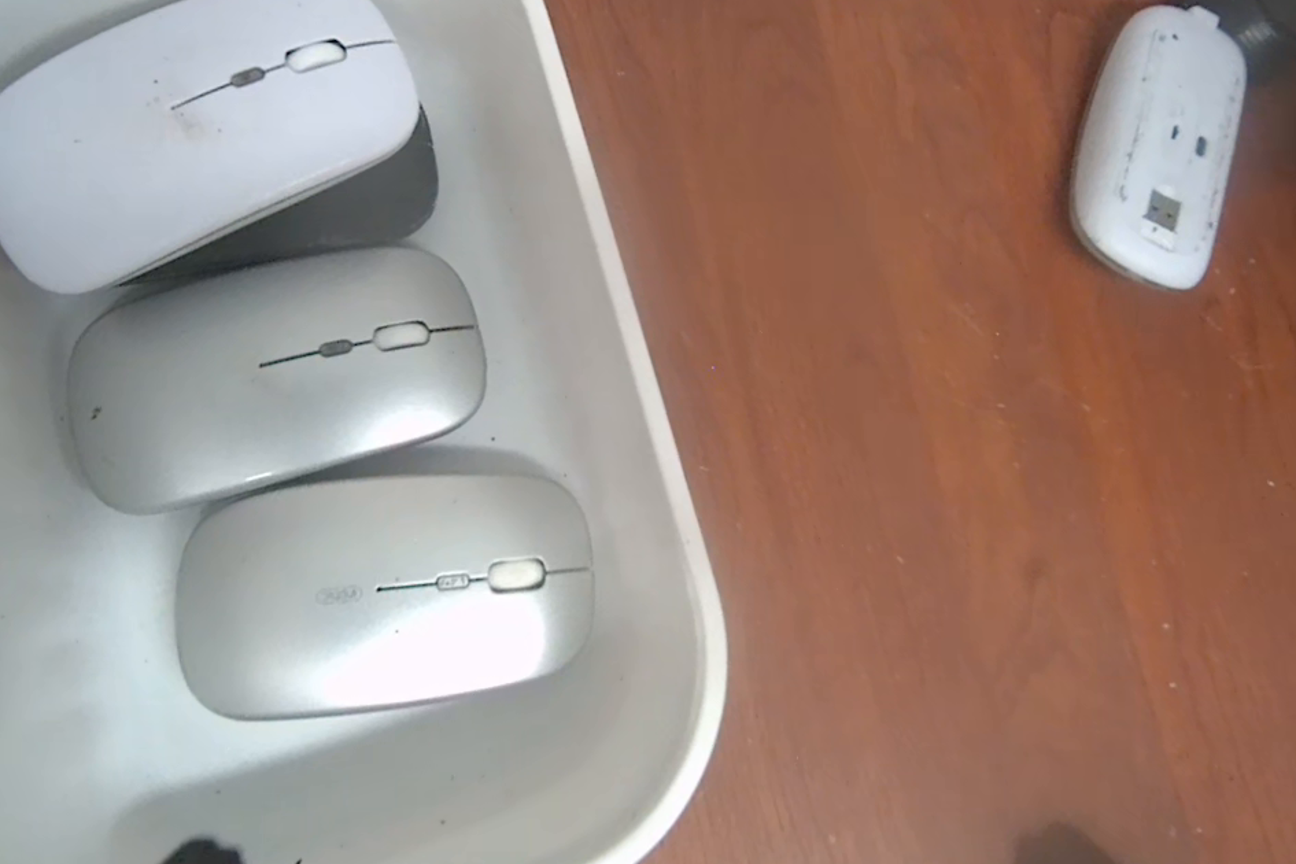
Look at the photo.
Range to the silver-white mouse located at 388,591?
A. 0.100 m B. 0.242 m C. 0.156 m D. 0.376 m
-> B
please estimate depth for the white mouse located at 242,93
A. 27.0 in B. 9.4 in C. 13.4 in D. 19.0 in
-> B
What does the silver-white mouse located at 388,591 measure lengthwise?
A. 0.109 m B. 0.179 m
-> A
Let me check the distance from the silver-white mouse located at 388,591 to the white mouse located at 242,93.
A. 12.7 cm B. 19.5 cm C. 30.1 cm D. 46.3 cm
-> A
